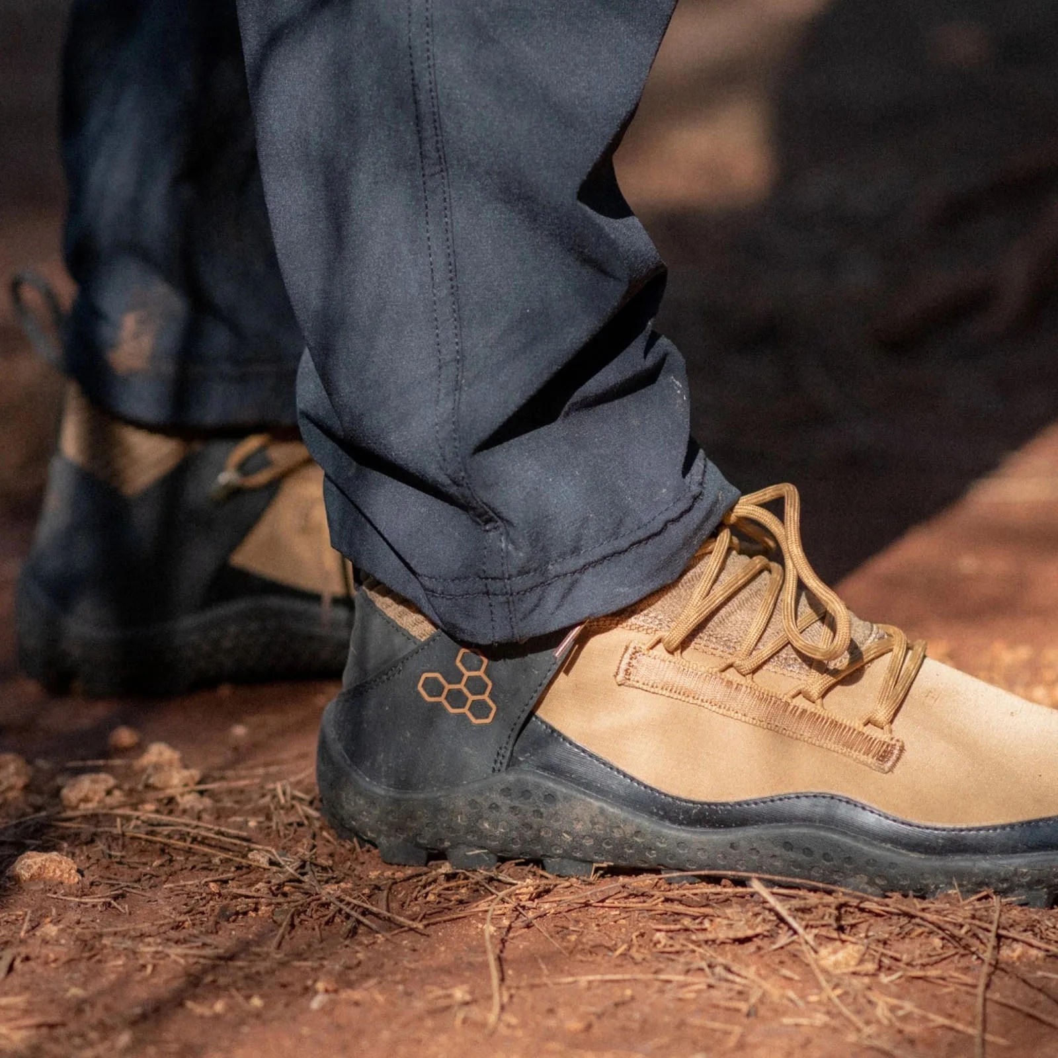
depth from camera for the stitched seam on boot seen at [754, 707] 0.559 m
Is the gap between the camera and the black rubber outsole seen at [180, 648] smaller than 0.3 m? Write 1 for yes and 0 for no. 0
